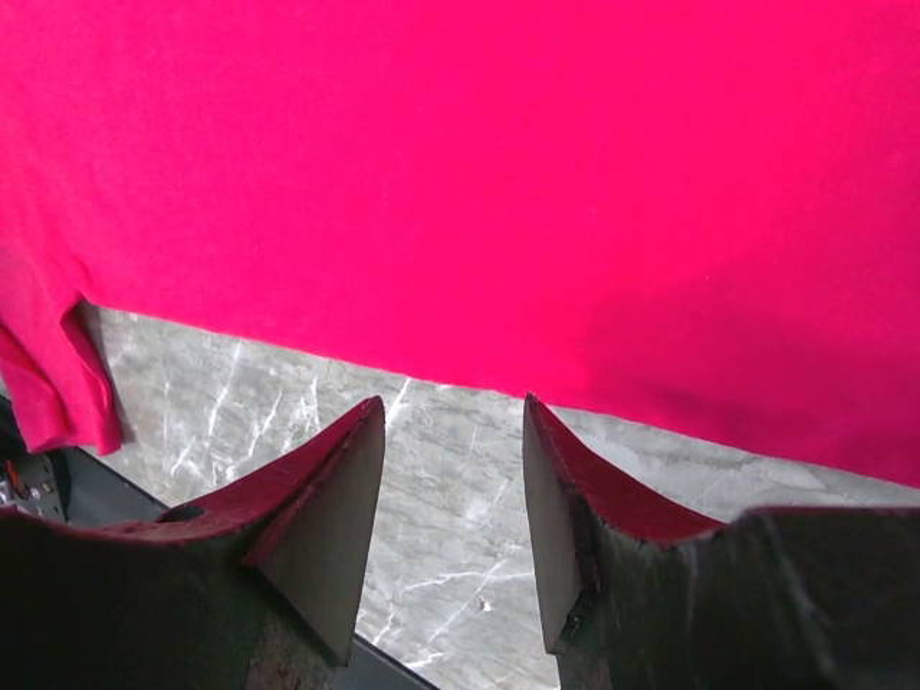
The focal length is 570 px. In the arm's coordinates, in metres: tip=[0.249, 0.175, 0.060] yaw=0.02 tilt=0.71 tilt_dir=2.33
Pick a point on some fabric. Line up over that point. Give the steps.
Fabric: pixel (640, 212)
Spot straight below the gripper: (528, 352)
Error right in the image ≈ 0.032 m
Error up in the image ≈ 0.048 m
Image right, in the arm's axes = (cos(yaw), sin(yaw)) = (cos(0.02), sin(0.02)) = (1.000, 0.020)
Image up, in the arm's axes = (-sin(yaw), cos(yaw)) = (-0.020, 1.000)
Move = error right · image right + error up · image up = 0.032 · (1.000, 0.020) + 0.048 · (-0.020, 1.000) = (0.031, 0.049) m
Target = tip + move = (0.249, 0.175) + (0.031, 0.049) = (0.280, 0.224) m
Distance to move = √(0.031² + 0.049²) = 0.058 m
Already lined up (within 0.02 m)? 0.058 ≥ 0.02, so no
